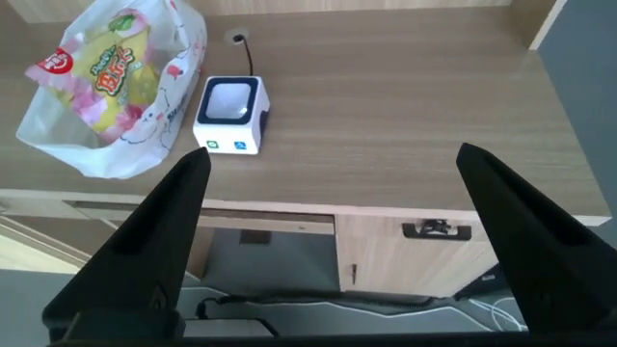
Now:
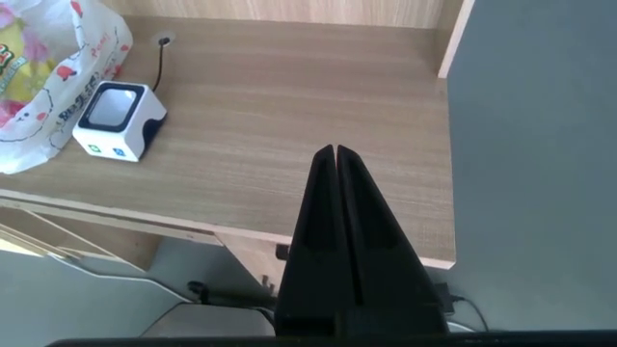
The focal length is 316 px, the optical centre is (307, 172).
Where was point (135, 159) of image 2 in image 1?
[255, 152]
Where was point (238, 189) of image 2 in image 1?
[369, 171]
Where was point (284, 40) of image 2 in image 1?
[362, 28]
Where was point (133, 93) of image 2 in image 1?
[246, 86]
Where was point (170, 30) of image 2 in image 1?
[241, 27]
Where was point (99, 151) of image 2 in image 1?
[217, 147]
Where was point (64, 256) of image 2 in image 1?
hidden
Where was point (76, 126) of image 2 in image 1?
[196, 123]
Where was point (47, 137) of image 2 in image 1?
[158, 138]
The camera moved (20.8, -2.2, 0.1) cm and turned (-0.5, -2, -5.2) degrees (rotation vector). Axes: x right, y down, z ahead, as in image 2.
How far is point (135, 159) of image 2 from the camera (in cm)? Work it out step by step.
In image 1: (255, 152)
Lens distortion: small
Without the rotation = (255, 152) rotated by (0.5, 2, 5.2) degrees = (268, 145)
Shift in x = 268 - 135 = 133 px
Pixels from centre = 268 - 307 = -39 px
Depth = (focal length * move right - pixels from centre * move ahead) / shift = (316 * 20.8 - (-39) * 0.1) / 133 = (6572.8 - (-3.9)) / 133 = 6576.7 / 133 = 49.4 cm
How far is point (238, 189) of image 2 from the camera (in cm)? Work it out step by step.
In image 1: (369, 171)
Lens distortion: small
Without the rotation = (369, 171) rotated by (0.5, 2, 5.2) degrees = (380, 174)
Shift in x = 380 - 238 = 142 px
Pixels from centre = 380 - 307 = 73 px
Depth = (focal length * move right - pixels from centre * move ahead) / shift = (316 * 20.8 - 73 * 0.1) / 142 = (6572.8 - 7.3) / 142 = 6565.5 / 142 = 46.2 cm
